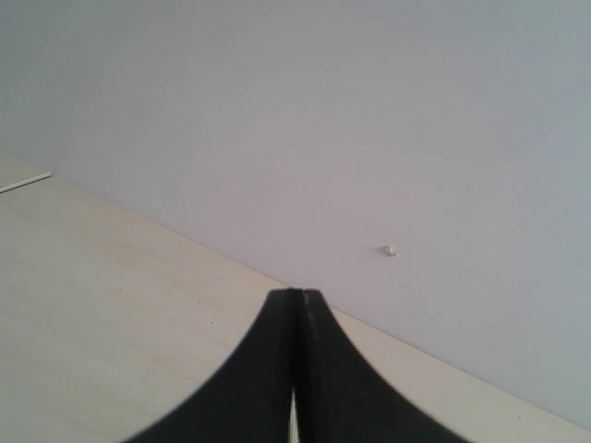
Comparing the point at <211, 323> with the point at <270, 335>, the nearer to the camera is the point at <270, 335>.
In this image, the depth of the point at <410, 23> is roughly 57.7 centimeters.
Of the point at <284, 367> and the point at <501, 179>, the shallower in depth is the point at <284, 367>.
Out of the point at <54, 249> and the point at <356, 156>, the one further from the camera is the point at <356, 156>.
